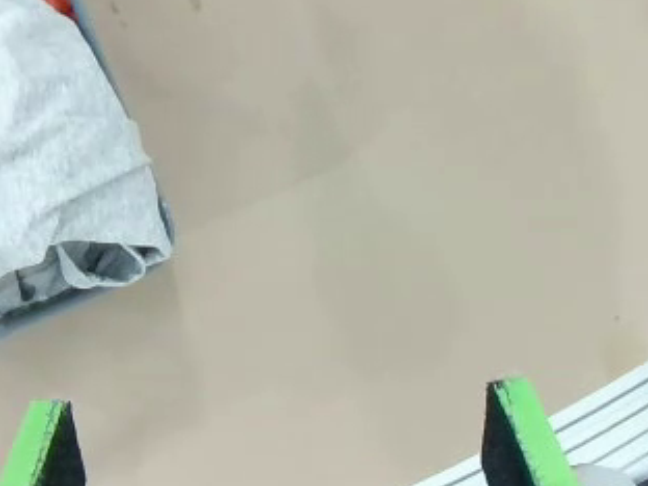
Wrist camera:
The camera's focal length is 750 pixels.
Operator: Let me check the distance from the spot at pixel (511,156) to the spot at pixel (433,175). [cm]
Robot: Around 6.7 centimetres.
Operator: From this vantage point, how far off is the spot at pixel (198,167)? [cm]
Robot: Somewhere near 53.0 centimetres.
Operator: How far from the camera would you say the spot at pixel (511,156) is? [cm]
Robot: It's roughly 56.9 centimetres from the lens.
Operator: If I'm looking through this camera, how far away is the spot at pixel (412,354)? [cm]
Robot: 57.4 centimetres from the camera.
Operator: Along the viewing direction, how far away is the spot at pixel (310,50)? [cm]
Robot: 53.4 centimetres.
